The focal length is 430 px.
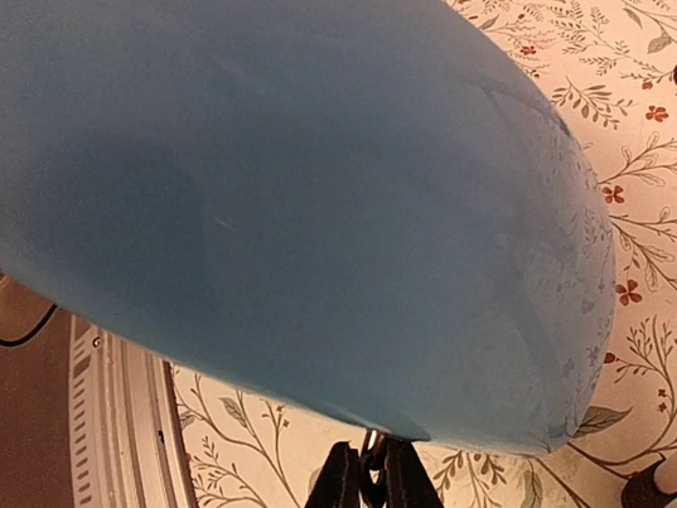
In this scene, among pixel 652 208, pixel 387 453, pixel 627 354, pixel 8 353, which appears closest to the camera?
pixel 387 453

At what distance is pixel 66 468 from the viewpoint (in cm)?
28.5

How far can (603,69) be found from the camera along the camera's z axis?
0.258 m

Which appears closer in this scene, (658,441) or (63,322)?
(658,441)

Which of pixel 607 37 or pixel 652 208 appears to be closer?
pixel 652 208

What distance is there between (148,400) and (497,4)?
47.7cm

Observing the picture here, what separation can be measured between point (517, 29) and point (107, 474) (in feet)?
1.641

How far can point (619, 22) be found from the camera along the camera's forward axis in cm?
27.6

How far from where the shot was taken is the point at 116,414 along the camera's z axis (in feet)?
0.958

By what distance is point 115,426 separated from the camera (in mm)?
285

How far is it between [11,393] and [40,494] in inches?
6.38

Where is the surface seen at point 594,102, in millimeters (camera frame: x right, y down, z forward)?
(176, -104, 246)

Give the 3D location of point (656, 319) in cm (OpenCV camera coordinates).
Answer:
(15.1, 3.3, 16.4)

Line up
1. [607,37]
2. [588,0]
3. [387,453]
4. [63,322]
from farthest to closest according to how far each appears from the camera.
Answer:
[63,322] → [588,0] → [607,37] → [387,453]

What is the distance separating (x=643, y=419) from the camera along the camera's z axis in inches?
5.73

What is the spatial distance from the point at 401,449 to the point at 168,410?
0.238m

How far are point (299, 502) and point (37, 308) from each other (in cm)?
44.8

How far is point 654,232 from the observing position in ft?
0.606

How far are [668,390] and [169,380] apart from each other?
304mm

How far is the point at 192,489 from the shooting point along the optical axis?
0.229 metres

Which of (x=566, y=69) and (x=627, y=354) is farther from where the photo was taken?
(x=566, y=69)

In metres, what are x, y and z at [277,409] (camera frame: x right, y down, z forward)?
(-0.035, 0.089, 0.235)

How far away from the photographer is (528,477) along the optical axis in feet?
0.519
